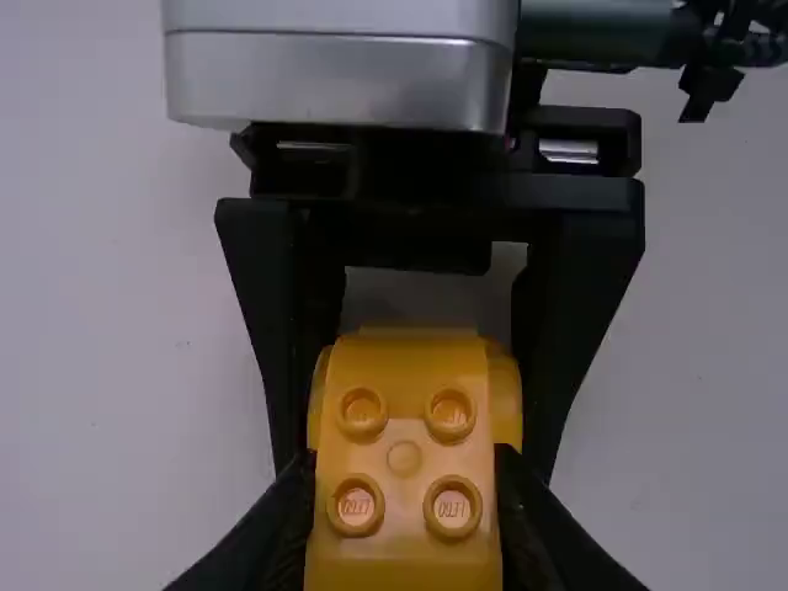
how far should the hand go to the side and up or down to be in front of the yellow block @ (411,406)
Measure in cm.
0.1 cm right and 1.3 cm up
